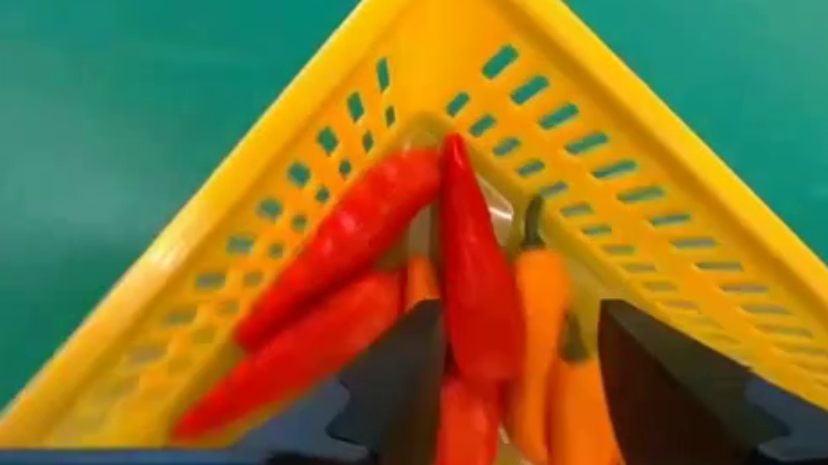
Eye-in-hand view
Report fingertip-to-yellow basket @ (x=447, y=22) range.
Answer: It's 2.2 inches.
